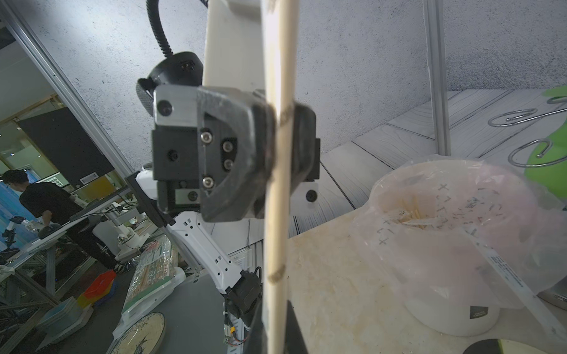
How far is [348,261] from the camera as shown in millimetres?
574

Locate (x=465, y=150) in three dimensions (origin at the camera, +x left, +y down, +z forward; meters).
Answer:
(-0.597, -0.080, 0.717)

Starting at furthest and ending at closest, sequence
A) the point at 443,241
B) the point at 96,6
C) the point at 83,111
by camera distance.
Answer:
the point at 83,111 > the point at 96,6 > the point at 443,241

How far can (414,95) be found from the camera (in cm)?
69.9

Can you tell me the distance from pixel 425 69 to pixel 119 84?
0.889 metres

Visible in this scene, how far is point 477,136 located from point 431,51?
0.909 ft

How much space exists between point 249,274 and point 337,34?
0.646m

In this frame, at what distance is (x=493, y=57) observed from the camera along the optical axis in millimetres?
568

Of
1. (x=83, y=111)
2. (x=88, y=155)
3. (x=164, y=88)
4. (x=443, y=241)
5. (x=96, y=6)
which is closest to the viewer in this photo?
(x=164, y=88)

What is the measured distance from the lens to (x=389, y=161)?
2.511 feet

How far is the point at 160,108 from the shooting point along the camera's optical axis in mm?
110

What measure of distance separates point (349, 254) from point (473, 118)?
20.87 inches

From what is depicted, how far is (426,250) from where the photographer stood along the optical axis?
0.284m

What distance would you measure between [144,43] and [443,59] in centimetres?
83.2

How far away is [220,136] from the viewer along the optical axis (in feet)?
0.336

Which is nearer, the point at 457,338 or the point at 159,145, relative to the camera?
the point at 159,145

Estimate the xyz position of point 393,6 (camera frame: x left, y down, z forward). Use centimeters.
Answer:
(-30.0, -43.6, 60.8)

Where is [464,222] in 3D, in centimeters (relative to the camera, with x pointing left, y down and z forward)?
(-23.2, 5.4, 27.6)

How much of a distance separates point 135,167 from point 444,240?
0.761m

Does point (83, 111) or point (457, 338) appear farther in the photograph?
point (83, 111)

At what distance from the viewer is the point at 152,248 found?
82.1cm

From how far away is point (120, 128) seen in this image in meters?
0.592

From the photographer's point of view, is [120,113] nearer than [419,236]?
No
